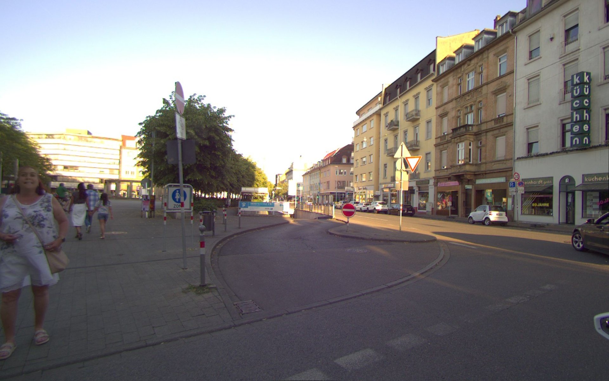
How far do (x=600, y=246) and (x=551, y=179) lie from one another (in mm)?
17907

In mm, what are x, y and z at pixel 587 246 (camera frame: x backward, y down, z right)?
(-9899, 1643, 8905)

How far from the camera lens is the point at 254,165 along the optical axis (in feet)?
176

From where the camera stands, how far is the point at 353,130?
66.5 meters

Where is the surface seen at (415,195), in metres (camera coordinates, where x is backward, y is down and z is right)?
(-42.21, 0.30, 14.73)

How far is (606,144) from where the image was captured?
19816 millimetres

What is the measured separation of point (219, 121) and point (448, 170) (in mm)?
26967

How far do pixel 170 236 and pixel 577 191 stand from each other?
84.6 ft

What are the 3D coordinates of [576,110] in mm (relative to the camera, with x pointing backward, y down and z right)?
(-20765, -5235, 17902)

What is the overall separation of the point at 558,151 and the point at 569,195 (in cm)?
650

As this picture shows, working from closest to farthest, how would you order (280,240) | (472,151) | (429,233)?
(280,240), (429,233), (472,151)

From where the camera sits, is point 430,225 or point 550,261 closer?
point 550,261

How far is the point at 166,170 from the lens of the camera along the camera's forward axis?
1916cm

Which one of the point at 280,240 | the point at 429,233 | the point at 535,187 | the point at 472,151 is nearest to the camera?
the point at 280,240

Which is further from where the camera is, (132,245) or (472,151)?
(472,151)

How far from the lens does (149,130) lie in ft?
62.8

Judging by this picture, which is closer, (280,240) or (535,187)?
(280,240)

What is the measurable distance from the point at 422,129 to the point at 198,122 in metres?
31.9

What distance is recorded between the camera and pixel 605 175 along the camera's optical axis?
1985cm

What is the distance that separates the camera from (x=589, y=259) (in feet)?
27.2

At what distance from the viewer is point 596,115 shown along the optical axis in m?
20.5

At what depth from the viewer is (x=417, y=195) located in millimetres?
42265

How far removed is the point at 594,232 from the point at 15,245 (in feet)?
42.3
